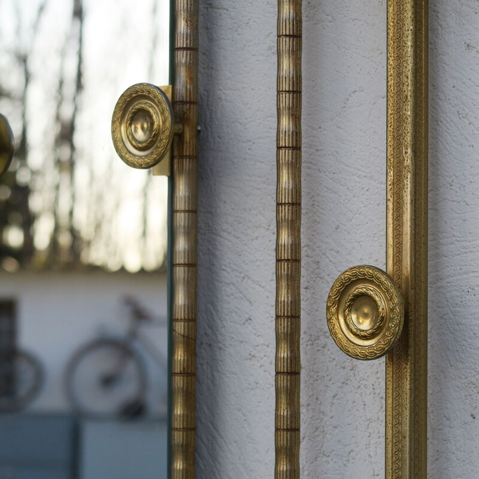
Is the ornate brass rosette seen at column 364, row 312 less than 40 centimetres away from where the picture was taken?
No
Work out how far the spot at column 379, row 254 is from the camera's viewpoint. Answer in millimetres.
875 millimetres from the camera.
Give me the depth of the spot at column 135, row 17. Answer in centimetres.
Roughly 95.6 centimetres from the viewpoint.
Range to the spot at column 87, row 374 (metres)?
Estimated at 0.961 metres.
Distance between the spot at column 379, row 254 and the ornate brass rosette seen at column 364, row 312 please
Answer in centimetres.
That's roughly 8.0 centimetres.
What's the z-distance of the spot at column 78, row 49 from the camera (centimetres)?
Depth: 97.0 centimetres.
